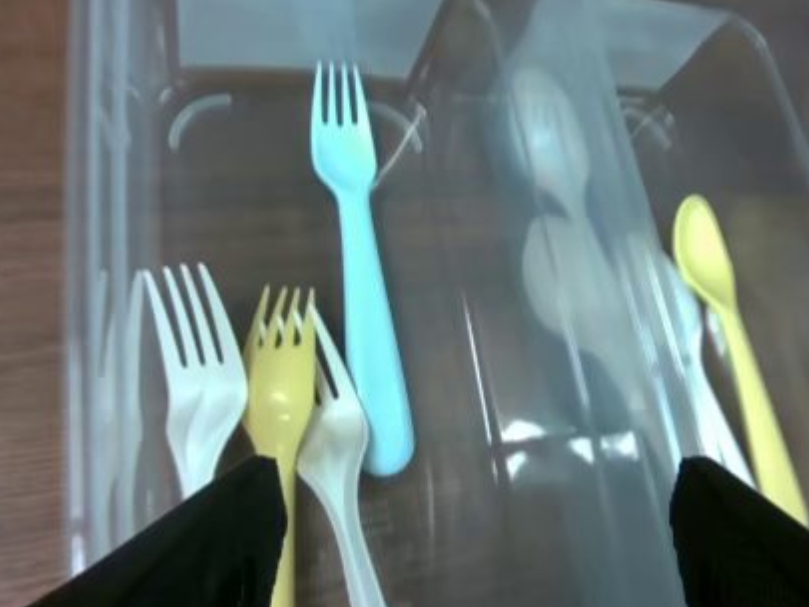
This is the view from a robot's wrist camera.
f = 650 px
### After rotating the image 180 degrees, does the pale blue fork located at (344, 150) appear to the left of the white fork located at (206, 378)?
yes

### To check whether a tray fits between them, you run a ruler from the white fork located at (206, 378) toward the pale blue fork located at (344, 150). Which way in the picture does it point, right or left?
right

